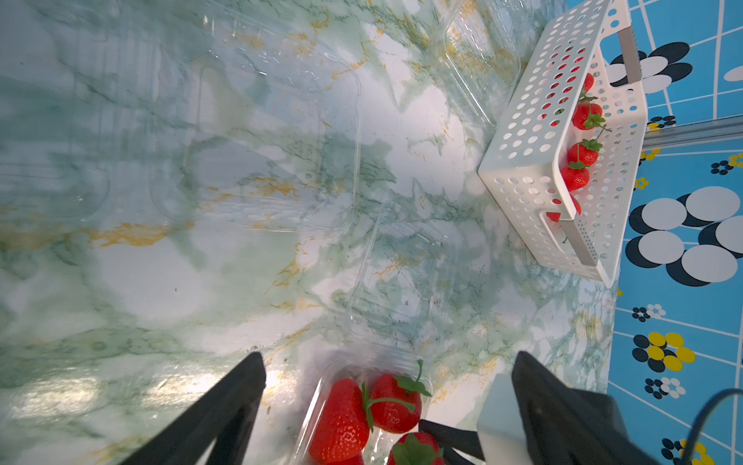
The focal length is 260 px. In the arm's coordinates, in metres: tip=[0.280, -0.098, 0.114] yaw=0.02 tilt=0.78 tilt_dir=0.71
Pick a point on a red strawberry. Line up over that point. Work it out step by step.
Red strawberry: at (416, 449)
Spot straight below the gripper: (292, 298)
Error right in the picture: about 0.065 m
Error up in the picture: about -0.095 m
Picture right, in the arm's axes = (cos(yaw), sin(yaw)) = (cos(0.02), sin(0.02)) = (1.000, 0.020)
Picture up, in the arm's axes = (-sin(yaw), cos(yaw)) = (-0.020, 1.000)
Move = error right * picture right + error up * picture up = 0.065 * (1.000, 0.020) + (-0.095) * (-0.020, 1.000) = (0.067, -0.094) m
Target = tip + move = (0.280, -0.098) + (0.067, -0.094) = (0.347, -0.192) m
Length of the move = sqrt(0.067^2 + (-0.094)^2) = 0.115 m
Lined up already (within 0.02 m)? 0.115 >= 0.02, so no
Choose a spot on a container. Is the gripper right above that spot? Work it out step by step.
Container: at (398, 299)
Spot straight below the gripper: (292, 298)
Error right in the picture: about 0.092 m
Error up in the picture: about -0.016 m
Picture right, in the arm's axes = (cos(yaw), sin(yaw)) = (cos(0.02), sin(0.02)) = (1.000, 0.020)
Picture up, in the arm's axes = (-sin(yaw), cos(yaw)) = (-0.020, 1.000)
Move = error right * picture right + error up * picture up = 0.092 * (1.000, 0.020) + (-0.016) * (-0.020, 1.000) = (0.092, -0.014) m
Target = tip + move = (0.280, -0.098) + (0.092, -0.014) = (0.372, -0.112) m
Length of the move = sqrt(0.092^2 + (-0.014)^2) = 0.093 m
Lined up (within 0.02 m)? 0.093 >= 0.02, so no
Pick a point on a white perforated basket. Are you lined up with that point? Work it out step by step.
White perforated basket: at (524, 159)
Spot straight below the gripper: (292, 298)
Error right in the picture: about 0.196 m
Error up in the picture: about 0.102 m
Picture right, in the arm's axes = (cos(yaw), sin(yaw)) = (cos(0.02), sin(0.02)) = (1.000, 0.020)
Picture up, in the arm's axes = (-sin(yaw), cos(yaw)) = (-0.020, 1.000)
Move = error right * picture right + error up * picture up = 0.196 * (1.000, 0.020) + 0.102 * (-0.020, 1.000) = (0.194, 0.106) m
Target = tip + move = (0.280, -0.098) + (0.194, 0.106) = (0.474, 0.008) m
Length of the move = sqrt(0.194^2 + 0.106^2) = 0.221 m
Lined up (within 0.02 m)? 0.221 >= 0.02, so no
